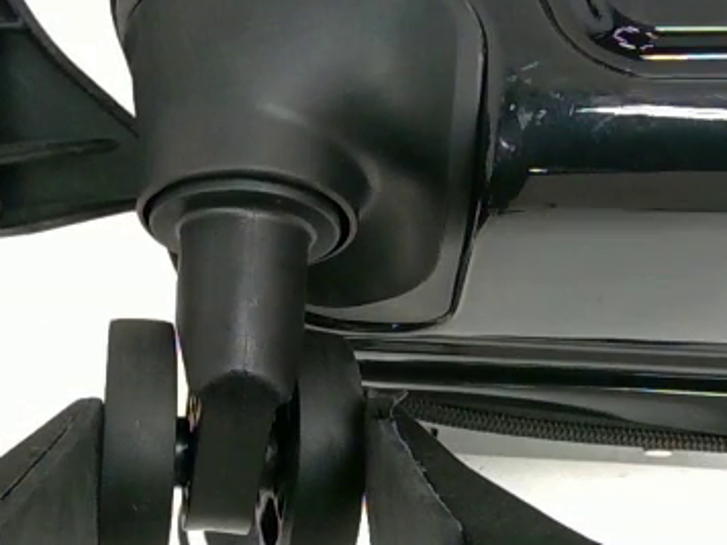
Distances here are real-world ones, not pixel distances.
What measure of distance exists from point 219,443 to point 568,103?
0.085 m

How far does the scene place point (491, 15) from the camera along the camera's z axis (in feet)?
0.501

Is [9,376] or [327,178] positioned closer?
[327,178]

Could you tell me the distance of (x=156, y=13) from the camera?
0.492 ft

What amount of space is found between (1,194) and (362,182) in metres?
0.142

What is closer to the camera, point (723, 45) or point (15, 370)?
point (723, 45)

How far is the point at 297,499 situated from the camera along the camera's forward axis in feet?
0.446

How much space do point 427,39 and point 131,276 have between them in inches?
10.71

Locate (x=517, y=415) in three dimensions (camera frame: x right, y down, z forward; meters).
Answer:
(0.042, 0.040, 0.232)

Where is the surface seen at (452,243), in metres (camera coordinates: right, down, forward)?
(0.017, -0.006, 0.166)

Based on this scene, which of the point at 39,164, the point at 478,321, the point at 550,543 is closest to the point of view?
the point at 550,543

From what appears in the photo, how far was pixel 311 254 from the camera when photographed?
155 millimetres

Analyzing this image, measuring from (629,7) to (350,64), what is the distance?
0.051 m

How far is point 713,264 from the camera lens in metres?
0.173

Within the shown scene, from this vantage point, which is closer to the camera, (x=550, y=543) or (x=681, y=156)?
(x=550, y=543)

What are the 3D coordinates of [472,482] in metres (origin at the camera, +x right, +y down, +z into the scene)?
(0.013, 0.026, 0.102)

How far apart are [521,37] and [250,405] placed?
0.268ft

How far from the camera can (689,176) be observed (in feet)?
0.498

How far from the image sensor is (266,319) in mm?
136

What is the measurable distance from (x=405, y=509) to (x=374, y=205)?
0.065 meters

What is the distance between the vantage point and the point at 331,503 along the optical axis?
13.7cm

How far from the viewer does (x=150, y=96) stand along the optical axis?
149mm

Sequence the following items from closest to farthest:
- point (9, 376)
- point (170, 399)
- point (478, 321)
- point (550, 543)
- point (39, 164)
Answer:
1. point (550, 543)
2. point (170, 399)
3. point (478, 321)
4. point (39, 164)
5. point (9, 376)
